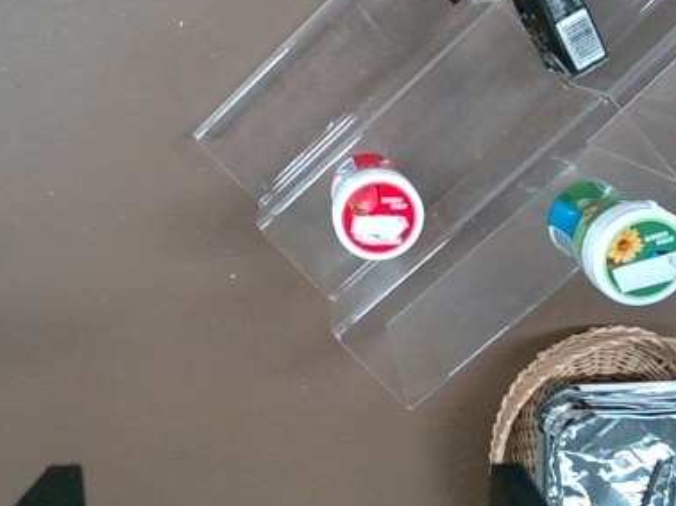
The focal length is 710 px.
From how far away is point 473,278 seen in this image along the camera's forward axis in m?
0.56

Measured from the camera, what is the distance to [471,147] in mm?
582

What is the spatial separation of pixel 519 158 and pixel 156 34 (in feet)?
1.00

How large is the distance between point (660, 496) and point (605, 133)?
0.31m

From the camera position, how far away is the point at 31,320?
2.016ft

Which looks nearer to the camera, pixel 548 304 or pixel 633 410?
pixel 633 410

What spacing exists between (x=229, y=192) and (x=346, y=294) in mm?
133

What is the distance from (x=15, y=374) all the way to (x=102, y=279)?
12.1 centimetres

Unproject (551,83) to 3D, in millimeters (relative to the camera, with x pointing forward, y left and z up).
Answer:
(569, -173, 138)

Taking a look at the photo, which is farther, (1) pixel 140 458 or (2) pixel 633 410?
(1) pixel 140 458

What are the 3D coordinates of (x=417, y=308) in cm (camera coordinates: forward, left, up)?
(60.1, -6.7, -4.6)

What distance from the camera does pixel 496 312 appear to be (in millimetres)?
542

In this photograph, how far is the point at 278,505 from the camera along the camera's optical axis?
0.68 meters

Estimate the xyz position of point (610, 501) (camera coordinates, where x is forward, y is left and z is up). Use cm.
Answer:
(61.6, -23.2, -21.1)

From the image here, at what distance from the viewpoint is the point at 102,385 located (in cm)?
63.5

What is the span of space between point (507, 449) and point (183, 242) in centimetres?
34.4

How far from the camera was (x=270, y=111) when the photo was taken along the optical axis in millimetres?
563

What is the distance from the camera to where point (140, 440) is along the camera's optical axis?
0.65 m

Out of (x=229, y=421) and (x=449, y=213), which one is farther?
(x=229, y=421)

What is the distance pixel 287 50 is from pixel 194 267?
0.20 m

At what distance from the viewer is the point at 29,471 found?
2.183 ft
